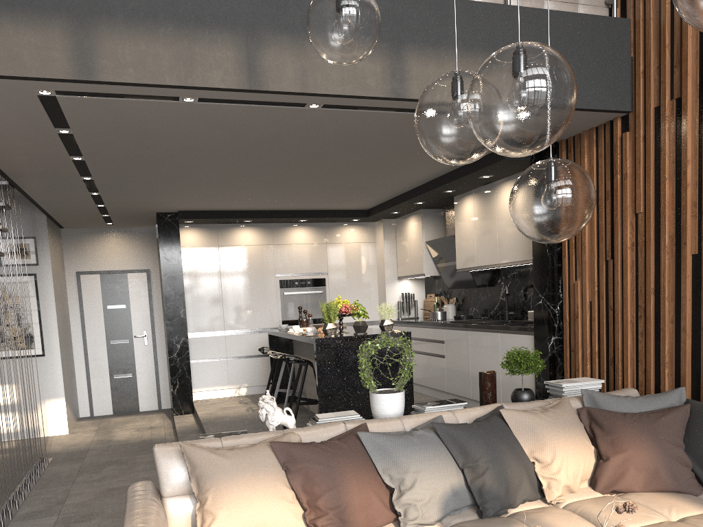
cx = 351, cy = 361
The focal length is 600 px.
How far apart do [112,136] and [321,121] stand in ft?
4.64

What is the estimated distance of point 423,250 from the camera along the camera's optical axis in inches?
298

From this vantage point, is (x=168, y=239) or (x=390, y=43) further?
(x=168, y=239)

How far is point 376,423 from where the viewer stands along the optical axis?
3.26 metres

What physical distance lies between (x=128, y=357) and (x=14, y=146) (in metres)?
4.80

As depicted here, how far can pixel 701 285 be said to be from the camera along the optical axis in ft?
12.2

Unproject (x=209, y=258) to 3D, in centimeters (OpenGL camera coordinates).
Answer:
(-186, 135, -789)

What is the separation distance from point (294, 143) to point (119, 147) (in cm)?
126

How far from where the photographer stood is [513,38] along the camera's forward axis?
3.78m

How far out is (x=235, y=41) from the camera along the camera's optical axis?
3.25 metres

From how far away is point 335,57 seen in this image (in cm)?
150

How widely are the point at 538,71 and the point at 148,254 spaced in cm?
817

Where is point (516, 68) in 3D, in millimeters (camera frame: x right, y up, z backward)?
(342, 607, -1245)

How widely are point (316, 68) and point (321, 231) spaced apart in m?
4.93

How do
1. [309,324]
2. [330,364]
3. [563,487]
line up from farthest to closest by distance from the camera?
[309,324] > [330,364] > [563,487]

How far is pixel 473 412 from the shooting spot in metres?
3.44

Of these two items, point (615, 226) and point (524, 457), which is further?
point (615, 226)

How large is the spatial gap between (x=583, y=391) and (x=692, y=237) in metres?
1.20

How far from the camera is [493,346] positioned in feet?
19.2

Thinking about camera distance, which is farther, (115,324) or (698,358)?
(115,324)

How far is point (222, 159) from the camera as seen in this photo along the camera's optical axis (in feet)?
15.9

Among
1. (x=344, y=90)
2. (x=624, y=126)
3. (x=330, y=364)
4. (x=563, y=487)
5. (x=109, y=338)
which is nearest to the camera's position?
(x=563, y=487)

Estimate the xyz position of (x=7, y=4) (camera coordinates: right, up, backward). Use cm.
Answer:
(-166, 173, -291)
